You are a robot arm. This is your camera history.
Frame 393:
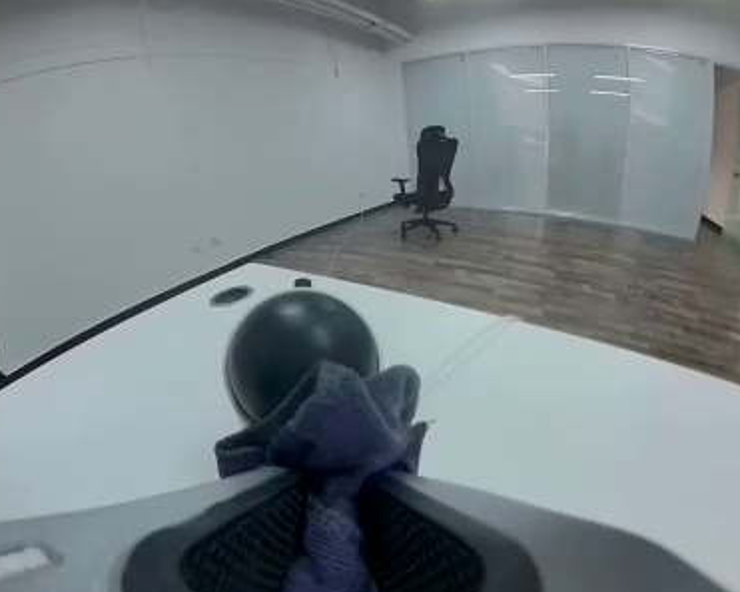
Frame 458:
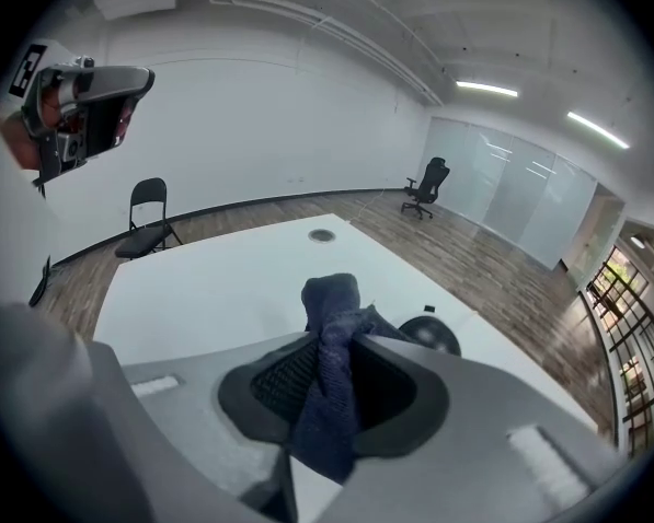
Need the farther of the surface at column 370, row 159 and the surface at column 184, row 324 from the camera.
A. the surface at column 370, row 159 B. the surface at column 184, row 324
A
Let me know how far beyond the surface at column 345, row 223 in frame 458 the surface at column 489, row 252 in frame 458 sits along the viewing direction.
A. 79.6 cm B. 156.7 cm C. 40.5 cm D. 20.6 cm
B
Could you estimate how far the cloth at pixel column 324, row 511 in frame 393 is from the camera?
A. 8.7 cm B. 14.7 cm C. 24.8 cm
A
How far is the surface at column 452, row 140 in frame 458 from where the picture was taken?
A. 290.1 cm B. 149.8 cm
A
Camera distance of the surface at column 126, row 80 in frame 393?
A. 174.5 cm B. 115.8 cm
A
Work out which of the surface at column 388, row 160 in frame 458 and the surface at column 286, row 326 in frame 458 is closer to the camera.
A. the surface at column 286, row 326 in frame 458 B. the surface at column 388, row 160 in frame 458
A
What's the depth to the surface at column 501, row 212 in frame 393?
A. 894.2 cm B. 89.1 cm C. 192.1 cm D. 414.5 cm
D
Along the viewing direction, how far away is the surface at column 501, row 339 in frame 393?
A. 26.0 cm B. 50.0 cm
A
